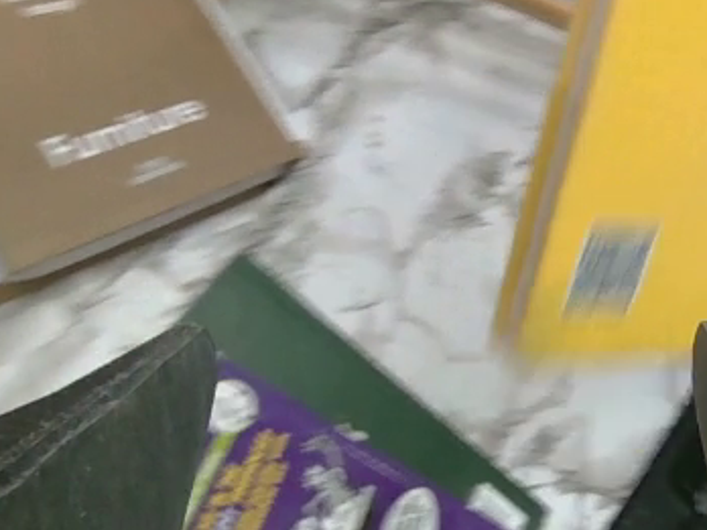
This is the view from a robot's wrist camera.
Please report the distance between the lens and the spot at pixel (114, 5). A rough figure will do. Roughly 43 cm
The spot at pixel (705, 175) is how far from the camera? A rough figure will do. Roughly 18 cm
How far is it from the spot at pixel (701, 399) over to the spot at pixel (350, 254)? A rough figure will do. Roughly 36 cm
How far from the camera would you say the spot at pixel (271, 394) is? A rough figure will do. Roughly 40 cm
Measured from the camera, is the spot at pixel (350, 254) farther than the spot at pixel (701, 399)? Yes
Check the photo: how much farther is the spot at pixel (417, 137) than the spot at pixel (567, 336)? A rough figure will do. Roughly 36 cm
